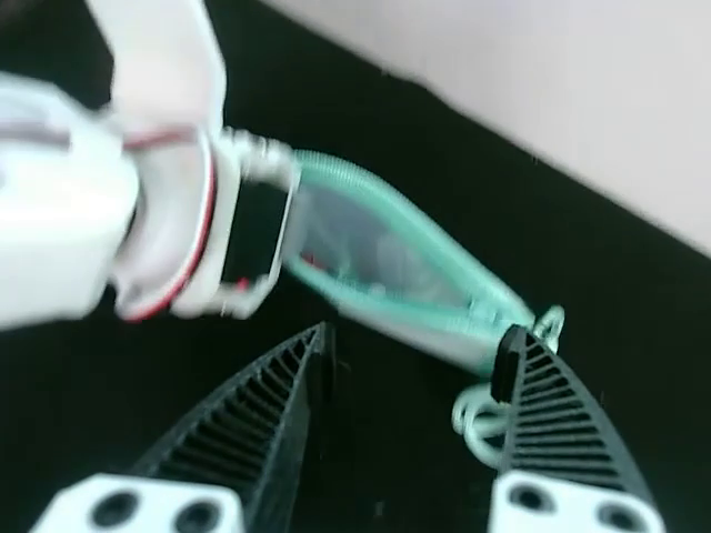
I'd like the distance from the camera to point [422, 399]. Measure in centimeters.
Around 37.9 centimeters.
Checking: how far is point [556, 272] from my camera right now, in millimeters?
Point [556, 272] sits about 423 millimeters away.
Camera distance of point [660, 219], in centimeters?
That's 44.2 centimeters.
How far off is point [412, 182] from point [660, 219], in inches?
Approximately 8.6 inches.
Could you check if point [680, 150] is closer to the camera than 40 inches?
yes
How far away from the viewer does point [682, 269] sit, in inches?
Close to 16.5 inches.
